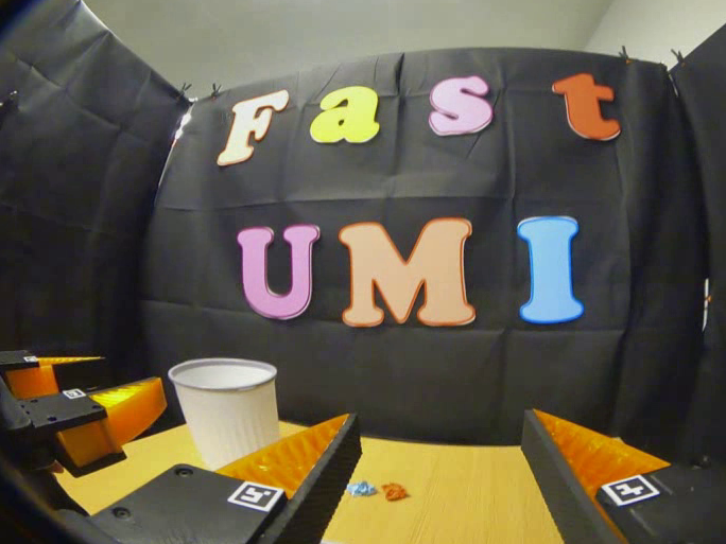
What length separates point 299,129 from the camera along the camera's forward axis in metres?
0.99

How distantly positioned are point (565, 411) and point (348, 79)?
1296 mm

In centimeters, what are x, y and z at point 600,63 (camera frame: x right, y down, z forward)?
(71.4, -79.1, 69.6)

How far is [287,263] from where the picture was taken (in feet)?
3.07

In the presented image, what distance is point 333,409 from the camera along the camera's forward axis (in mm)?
866

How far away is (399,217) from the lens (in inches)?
32.57

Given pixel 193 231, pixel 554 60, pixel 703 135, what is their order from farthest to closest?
1. pixel 193 231
2. pixel 554 60
3. pixel 703 135

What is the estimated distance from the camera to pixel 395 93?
2.930 feet

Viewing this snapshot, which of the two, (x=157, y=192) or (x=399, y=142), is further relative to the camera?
(x=157, y=192)

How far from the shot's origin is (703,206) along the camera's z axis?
0.56m

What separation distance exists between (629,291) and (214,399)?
37.54 inches

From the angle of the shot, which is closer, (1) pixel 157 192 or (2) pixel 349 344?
(2) pixel 349 344

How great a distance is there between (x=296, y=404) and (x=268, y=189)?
717mm

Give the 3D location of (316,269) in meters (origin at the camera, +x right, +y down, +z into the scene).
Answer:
(-0.124, -0.006, 0.901)

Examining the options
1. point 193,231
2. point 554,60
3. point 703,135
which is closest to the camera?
point 703,135

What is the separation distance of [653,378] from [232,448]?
100.7 cm

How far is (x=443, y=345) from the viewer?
0.78m

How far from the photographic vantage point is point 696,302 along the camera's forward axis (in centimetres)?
55.9

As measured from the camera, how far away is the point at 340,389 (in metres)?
0.86

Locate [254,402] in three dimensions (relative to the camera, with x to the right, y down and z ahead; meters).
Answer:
(-0.222, 0.279, 0.590)

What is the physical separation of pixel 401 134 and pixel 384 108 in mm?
125

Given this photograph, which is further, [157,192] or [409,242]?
[157,192]

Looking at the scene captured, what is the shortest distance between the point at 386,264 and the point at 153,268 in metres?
0.95
